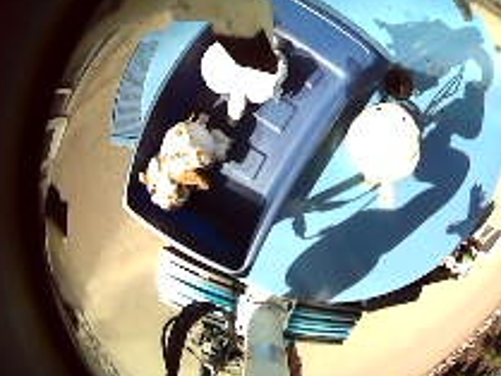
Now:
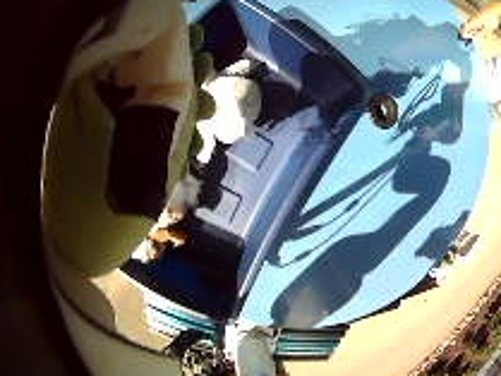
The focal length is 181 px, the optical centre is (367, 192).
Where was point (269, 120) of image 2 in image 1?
[294, 87]
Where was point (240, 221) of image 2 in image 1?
[263, 180]
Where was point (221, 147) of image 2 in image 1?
[251, 107]
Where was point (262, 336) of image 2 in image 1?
[275, 308]
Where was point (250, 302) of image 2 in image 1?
[265, 268]
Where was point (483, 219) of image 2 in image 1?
out of view
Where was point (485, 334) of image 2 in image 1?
out of view
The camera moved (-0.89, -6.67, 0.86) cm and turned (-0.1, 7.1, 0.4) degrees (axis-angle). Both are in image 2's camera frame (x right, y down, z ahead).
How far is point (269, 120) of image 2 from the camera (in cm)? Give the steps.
Same point in image 1: (294, 87)
Lens distortion: too large to triangulate
Estimated depth ≈ 24.8 cm
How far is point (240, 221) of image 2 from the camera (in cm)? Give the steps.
Same point in image 1: (263, 180)
Lens distortion: too large to triangulate
Estimated depth ≈ 25.6 cm
